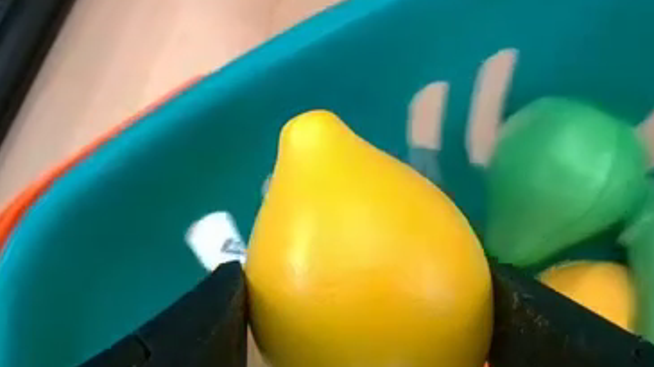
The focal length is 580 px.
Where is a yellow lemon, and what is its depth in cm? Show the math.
Location: (366, 265)
Edge pixels: (253, 232), (487, 344)
Span in the image = √((487 − 253)² + (344 − 232)²) = 259 px
Real span ≈ 4.3 cm
Depth = focal length × real span / span in the image = 580 × 4.3 / 259 = 9.6 cm
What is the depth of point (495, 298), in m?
0.094
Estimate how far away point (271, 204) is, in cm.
10.0
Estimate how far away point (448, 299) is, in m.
0.091
